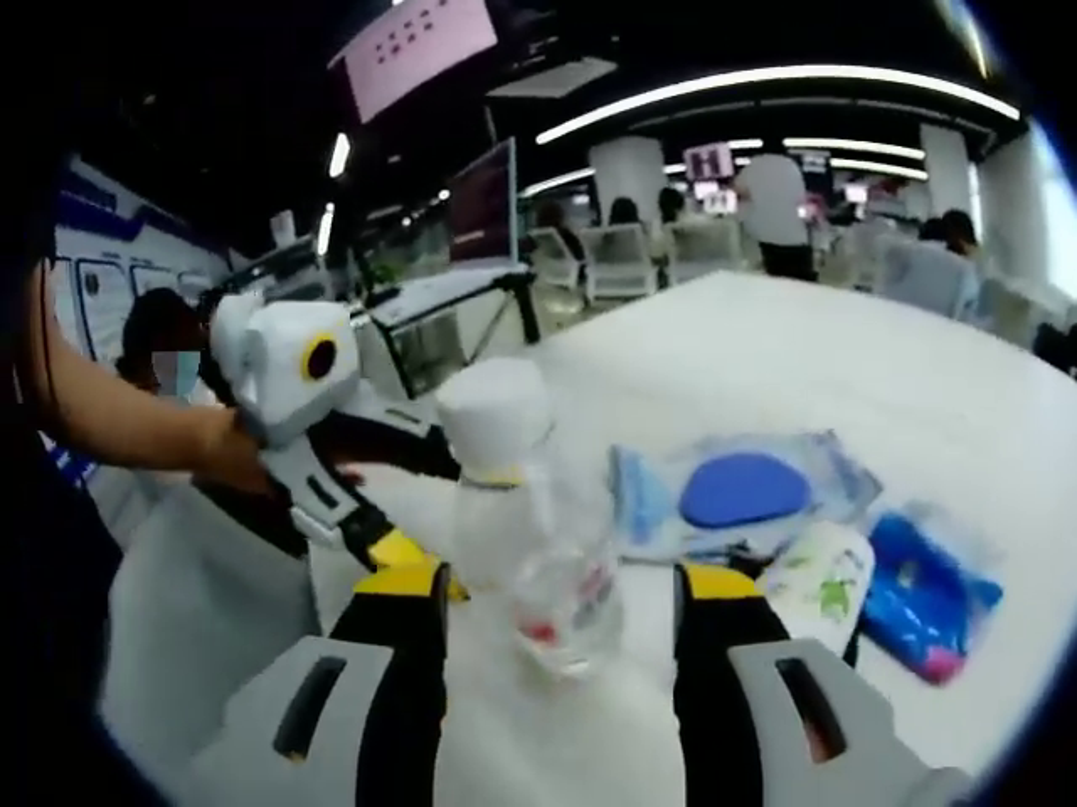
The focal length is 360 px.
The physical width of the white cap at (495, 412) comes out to 1.1 in.
